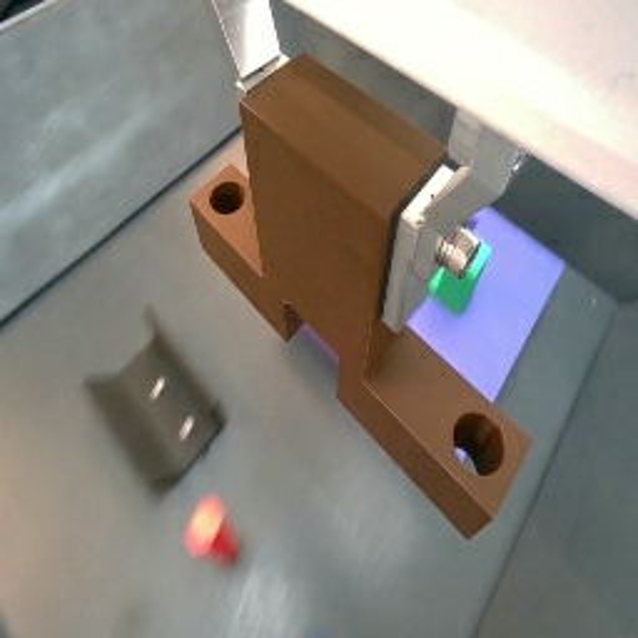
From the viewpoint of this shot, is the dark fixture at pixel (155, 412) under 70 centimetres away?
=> yes
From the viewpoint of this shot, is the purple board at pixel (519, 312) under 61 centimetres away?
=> yes
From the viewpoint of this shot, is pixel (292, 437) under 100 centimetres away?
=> yes
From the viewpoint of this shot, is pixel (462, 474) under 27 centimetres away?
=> yes
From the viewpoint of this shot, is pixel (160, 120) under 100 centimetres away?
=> yes
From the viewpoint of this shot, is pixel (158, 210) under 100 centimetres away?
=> yes
